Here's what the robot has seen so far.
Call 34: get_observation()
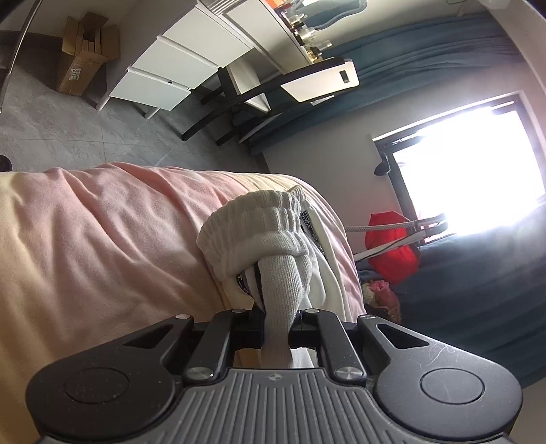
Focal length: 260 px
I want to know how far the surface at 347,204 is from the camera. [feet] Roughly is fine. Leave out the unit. 6
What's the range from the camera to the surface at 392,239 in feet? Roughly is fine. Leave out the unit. 4
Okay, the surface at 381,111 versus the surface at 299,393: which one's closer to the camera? surface at 299,393
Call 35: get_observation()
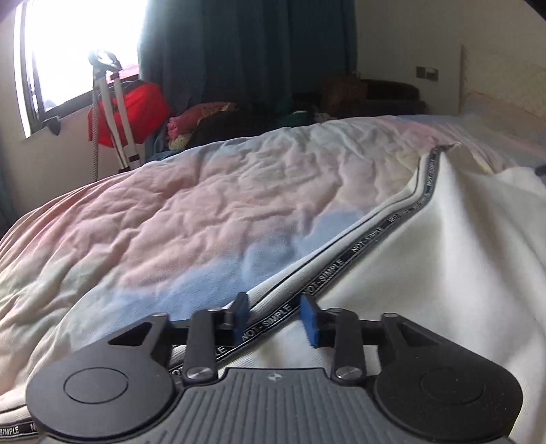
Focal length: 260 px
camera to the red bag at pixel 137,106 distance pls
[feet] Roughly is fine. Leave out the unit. 3
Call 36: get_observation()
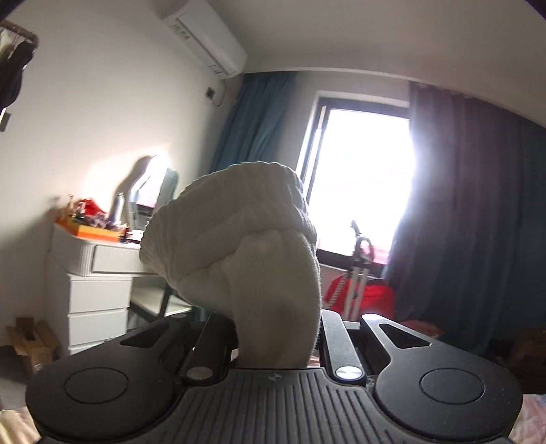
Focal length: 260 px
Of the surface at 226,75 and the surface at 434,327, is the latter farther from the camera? No.
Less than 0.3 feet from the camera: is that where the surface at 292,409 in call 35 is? Yes.
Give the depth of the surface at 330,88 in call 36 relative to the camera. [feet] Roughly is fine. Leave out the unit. 6
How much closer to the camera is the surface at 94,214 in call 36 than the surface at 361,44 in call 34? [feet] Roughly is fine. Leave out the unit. 1
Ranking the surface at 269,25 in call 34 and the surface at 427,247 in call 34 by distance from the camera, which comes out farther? surface at 427,247 in call 34
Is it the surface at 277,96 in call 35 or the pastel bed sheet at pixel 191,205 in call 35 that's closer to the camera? pastel bed sheet at pixel 191,205 in call 35
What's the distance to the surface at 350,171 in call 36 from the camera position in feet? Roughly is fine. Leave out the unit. 6
